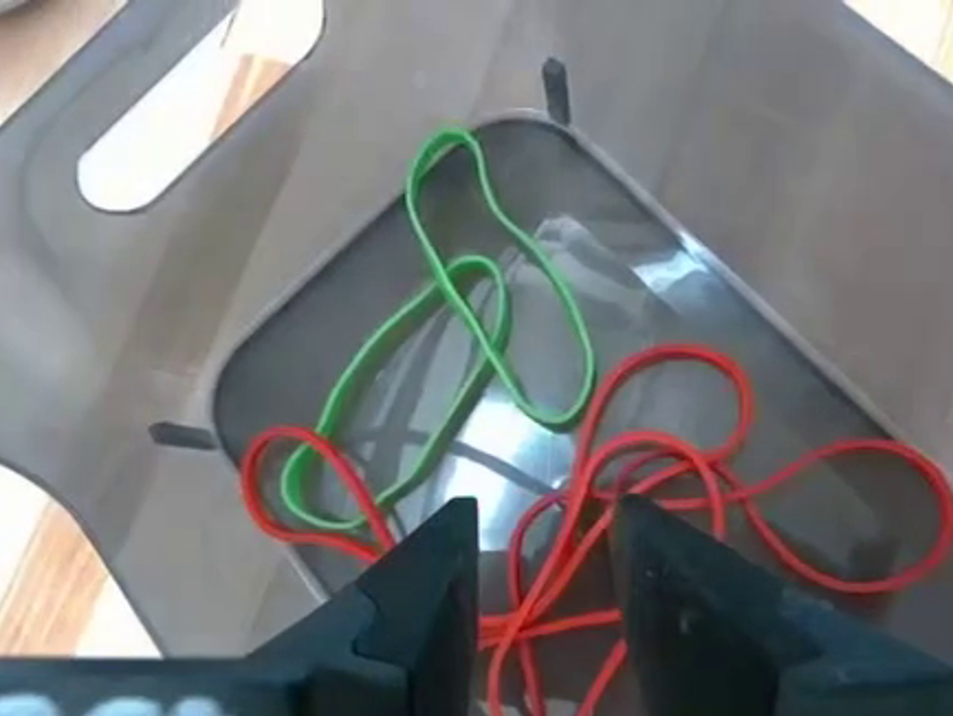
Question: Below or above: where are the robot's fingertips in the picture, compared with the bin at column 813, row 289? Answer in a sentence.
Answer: The robot's fingertips appear below the bin at column 813, row 289 in the picture.

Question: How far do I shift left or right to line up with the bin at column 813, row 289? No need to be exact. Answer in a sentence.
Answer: It's 0.06 m to the right.

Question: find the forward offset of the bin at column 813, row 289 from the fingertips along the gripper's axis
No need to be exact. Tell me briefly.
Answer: Roughly 0.06 m ahead of the tips.

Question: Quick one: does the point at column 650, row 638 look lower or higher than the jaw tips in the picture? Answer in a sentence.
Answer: The point at column 650, row 638 is lower in the picture.

